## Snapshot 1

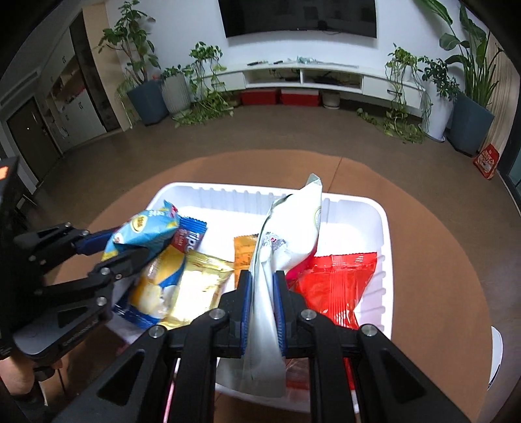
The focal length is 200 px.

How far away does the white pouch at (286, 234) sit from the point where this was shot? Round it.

About 0.14 metres

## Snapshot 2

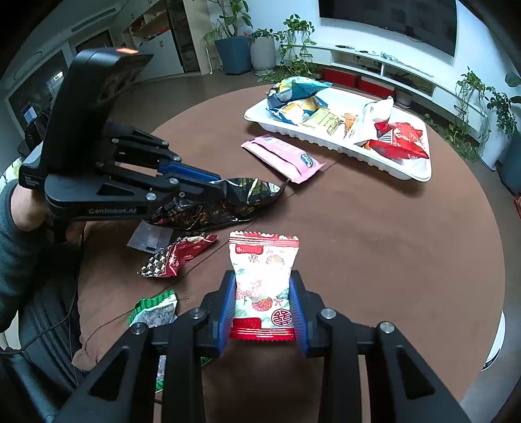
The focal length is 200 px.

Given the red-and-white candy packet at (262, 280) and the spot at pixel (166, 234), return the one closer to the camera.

The red-and-white candy packet at (262, 280)

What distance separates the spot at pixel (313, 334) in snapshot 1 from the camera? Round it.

About 0.07 metres

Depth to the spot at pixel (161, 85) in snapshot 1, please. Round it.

About 1.45 metres

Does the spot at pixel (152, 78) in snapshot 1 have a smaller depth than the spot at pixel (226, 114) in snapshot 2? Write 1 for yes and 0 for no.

0

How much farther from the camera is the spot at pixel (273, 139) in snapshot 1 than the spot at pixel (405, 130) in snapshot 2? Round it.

1.04 metres

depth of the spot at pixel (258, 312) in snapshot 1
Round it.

About 0.10 metres

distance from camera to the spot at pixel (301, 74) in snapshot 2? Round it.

About 1.51 metres

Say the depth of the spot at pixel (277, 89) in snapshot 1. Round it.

About 1.47 metres

